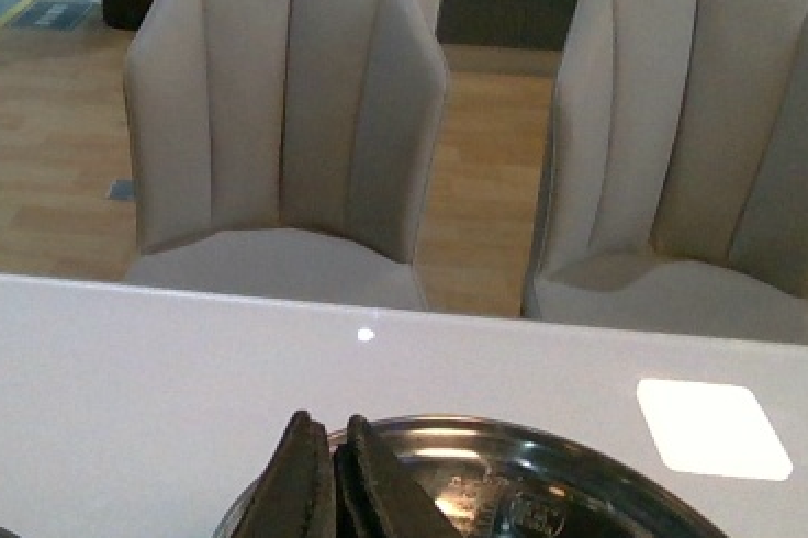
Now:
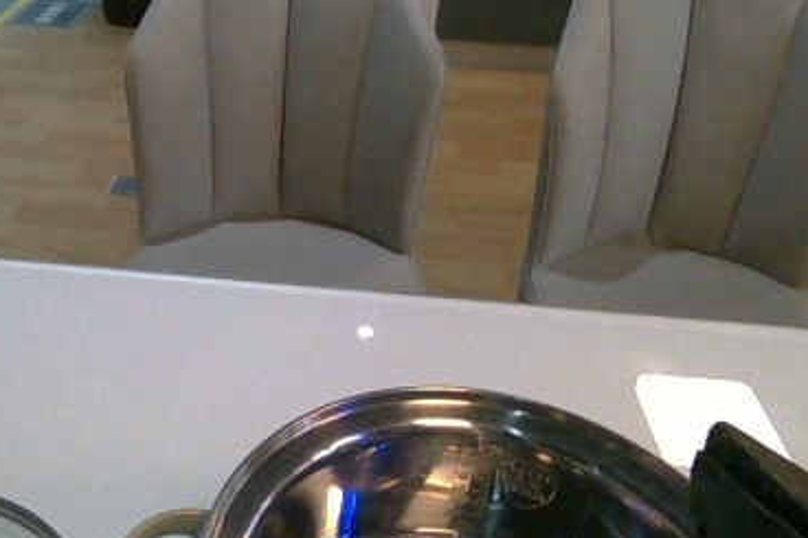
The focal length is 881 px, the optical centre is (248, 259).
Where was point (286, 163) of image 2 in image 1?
[286, 170]
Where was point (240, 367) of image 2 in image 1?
[239, 385]
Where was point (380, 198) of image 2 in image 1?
[382, 207]
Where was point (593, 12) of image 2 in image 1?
[597, 19]
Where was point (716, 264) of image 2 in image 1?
[721, 274]
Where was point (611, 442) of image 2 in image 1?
[625, 477]
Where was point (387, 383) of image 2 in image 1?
[390, 407]
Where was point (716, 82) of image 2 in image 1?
[721, 90]
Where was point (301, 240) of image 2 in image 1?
[301, 248]
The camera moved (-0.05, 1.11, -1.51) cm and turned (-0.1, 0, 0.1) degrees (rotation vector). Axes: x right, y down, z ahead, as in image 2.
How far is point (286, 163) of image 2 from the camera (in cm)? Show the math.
In image 1: (286, 170)
Lens distortion: small
With the camera's turn undone = (286, 170) rotated by (0.1, 0, -0.1) degrees = (286, 168)
Parallax in y = 168 − 163 = 5 px, too small to triangulate
Estimated depth ≈ 146.7 cm
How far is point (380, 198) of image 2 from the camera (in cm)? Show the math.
In image 1: (382, 207)
Lens distortion: small
With the camera's turn undone = (382, 207) rotated by (0.1, 0, -0.1) degrees = (382, 205)
Parallax in y = 205 − 198 = 7 px, too small to triangulate
Estimated depth ≈ 138.3 cm
